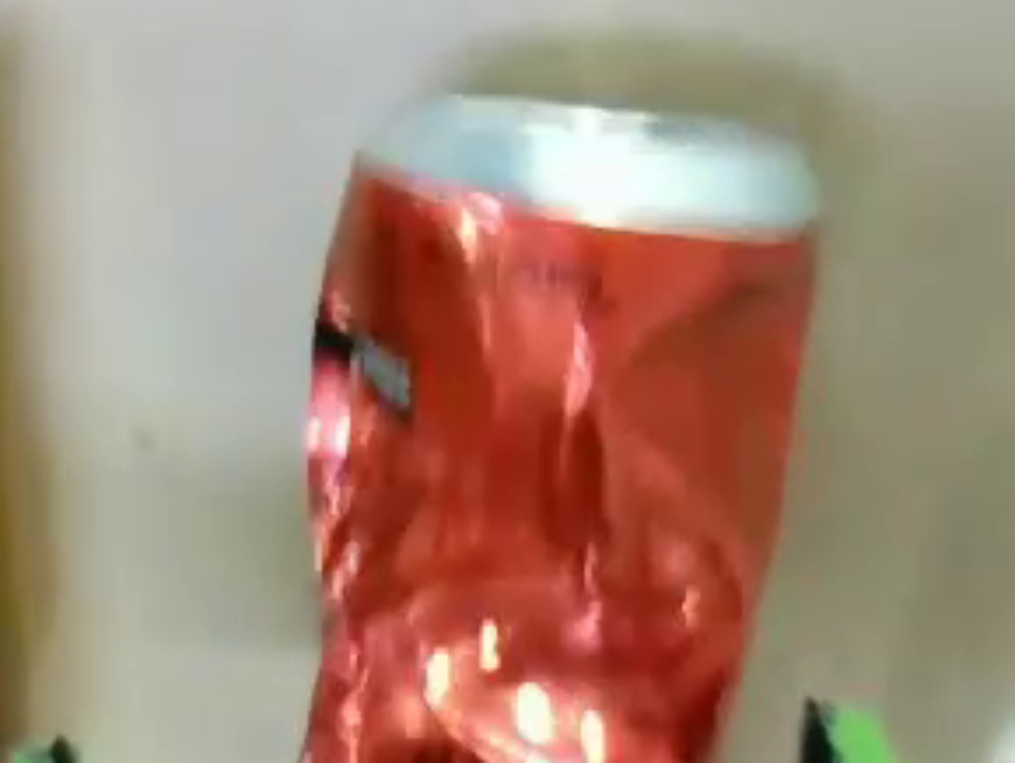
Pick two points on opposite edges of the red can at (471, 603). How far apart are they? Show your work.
Physical size ≈ 5.1 cm
Endpoints: (322, 588), (743, 633)
Size in the image = √((743 - 322)² + (633 - 588)²) = 423 px
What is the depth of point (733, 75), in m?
0.15
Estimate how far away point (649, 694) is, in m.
0.14
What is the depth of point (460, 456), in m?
0.14
